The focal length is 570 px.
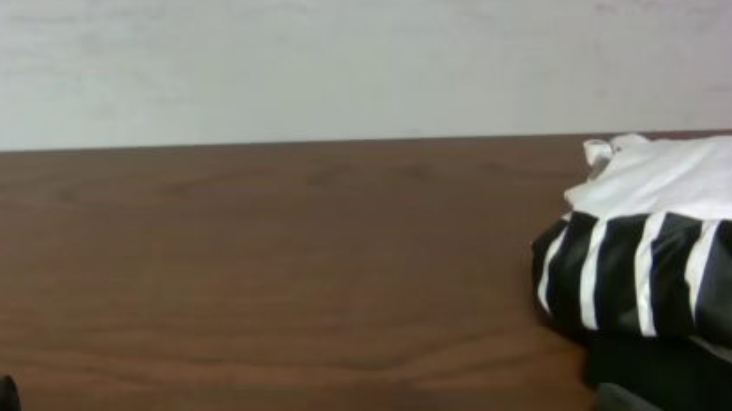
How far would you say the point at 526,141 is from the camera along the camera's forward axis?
0.617 meters

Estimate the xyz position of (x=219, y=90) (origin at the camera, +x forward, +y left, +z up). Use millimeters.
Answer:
(578, 151, 118)

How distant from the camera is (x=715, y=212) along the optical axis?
301 millimetres

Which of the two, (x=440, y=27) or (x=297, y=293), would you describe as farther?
(x=440, y=27)

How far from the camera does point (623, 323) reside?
1.025 feet

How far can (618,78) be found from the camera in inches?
23.72

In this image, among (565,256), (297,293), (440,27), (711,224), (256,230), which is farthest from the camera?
(440,27)

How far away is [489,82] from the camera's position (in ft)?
1.949

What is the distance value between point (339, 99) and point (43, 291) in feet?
1.103

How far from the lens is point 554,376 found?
0.333m

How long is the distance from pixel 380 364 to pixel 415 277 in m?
0.088

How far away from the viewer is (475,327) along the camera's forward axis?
36.6 cm

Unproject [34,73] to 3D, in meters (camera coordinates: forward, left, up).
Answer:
(0.555, 0.341, 0.137)

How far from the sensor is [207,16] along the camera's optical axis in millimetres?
543

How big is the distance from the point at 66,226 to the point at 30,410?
0.203m

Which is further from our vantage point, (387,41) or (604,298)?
(387,41)

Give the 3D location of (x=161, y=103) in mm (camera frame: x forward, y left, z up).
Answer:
(579, 214, 107)

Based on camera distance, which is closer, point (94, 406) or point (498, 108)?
point (94, 406)

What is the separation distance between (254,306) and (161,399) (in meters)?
0.092

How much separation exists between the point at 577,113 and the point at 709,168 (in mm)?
305

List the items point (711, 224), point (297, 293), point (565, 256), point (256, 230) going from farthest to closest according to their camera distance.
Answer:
point (256, 230)
point (297, 293)
point (565, 256)
point (711, 224)

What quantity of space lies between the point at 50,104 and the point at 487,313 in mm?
487

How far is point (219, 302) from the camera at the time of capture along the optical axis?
0.380 metres
